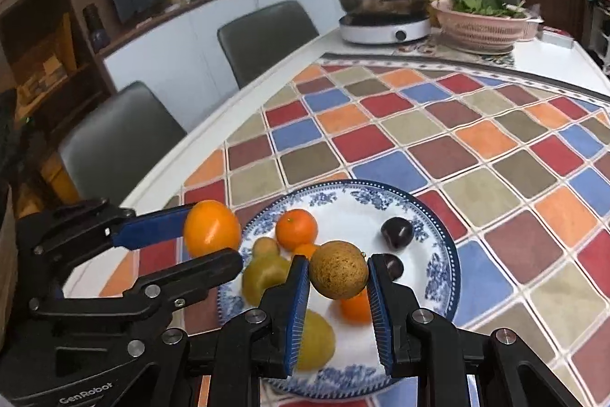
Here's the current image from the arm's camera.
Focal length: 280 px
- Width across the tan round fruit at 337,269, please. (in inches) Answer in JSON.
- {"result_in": 1}
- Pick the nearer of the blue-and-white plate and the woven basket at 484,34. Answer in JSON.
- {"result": "blue-and-white plate"}
